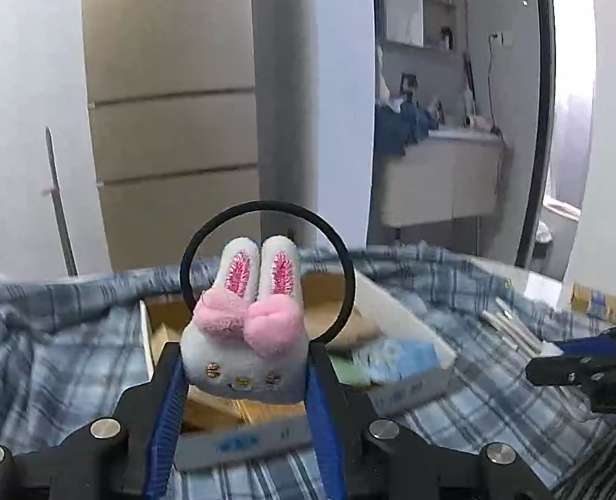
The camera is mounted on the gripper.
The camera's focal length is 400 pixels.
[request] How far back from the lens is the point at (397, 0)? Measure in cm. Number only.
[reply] 172.0
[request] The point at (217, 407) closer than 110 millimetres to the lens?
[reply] no
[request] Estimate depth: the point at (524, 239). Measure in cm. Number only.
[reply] 200.1
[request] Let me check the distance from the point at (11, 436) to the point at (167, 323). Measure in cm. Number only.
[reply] 19.5
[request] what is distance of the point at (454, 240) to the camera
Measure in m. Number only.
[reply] 2.480
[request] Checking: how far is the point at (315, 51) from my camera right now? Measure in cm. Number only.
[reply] 130.0
